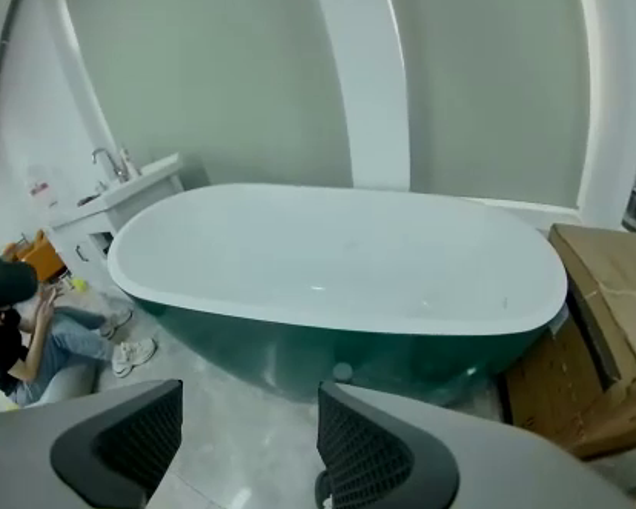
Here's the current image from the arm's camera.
(1) Give the depth of pixel <275, 383> relative to the camera.
Solution: About 60.4 cm
(2) Which object lies further away from the lens, pixel <85, 303> or pixel <177, 120>?
Solution: Pixel <85, 303>
(3) How much farther off is pixel <96, 308> than pixel <443, 205>?
Solution: About 52.1 cm
(4) does pixel <303, 289> sit further than 41 cm away from the lens
Yes or no?
Solution: Yes
(5) From this vantage point, how far off is pixel <76, 375>?
Solution: About 61.5 cm
